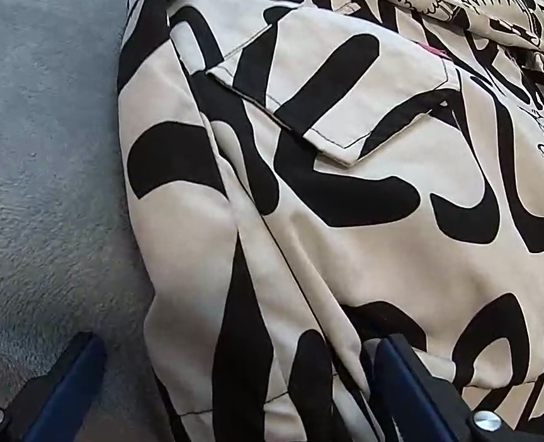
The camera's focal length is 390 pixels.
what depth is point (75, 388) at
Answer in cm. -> 8.4 cm.
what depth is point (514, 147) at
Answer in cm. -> 17.5 cm.
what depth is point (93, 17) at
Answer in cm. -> 14.9 cm.
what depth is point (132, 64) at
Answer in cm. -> 11.2 cm.
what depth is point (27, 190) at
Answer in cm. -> 11.1 cm.
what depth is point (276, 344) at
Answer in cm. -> 10.2 cm.
